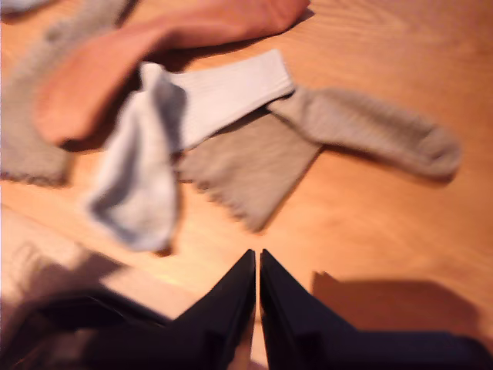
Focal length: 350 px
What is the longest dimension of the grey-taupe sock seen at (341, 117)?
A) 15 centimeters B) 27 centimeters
A
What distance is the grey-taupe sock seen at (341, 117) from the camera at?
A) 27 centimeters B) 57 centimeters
A
